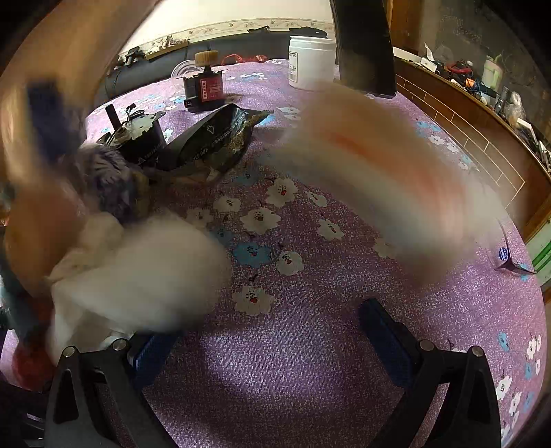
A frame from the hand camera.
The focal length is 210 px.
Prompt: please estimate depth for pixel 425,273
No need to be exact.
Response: 120 mm

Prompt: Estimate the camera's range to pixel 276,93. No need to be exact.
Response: 290 mm

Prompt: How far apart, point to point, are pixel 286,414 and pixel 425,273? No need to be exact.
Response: 127 mm

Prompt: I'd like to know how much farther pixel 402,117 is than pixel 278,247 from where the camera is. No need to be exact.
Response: 109 mm

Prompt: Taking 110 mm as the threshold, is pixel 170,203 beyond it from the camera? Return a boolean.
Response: true

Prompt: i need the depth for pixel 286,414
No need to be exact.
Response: 78 mm

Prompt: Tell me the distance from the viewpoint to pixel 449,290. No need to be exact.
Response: 110 mm

